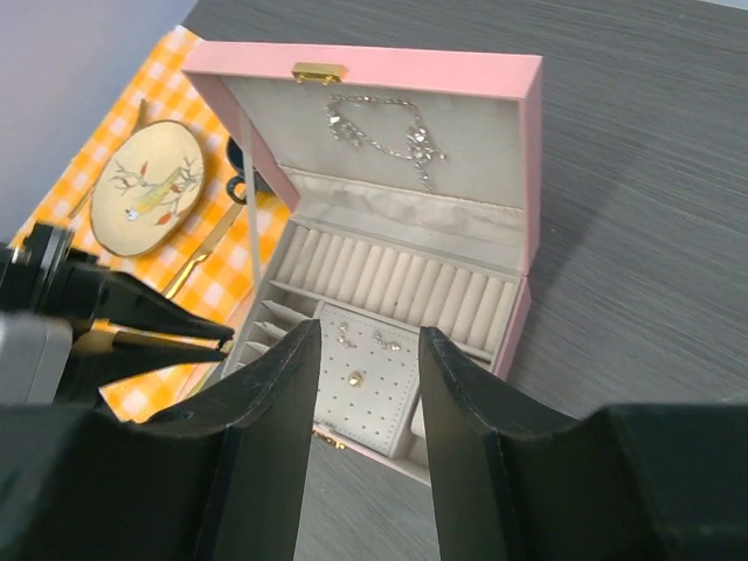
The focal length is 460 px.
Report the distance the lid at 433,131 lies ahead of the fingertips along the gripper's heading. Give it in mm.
162

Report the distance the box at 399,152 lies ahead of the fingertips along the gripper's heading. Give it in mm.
181

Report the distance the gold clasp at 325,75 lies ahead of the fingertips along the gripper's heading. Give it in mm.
157

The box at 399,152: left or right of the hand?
right

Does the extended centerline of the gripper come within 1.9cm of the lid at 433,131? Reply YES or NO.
NO

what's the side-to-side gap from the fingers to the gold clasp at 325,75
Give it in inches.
left: 1.0

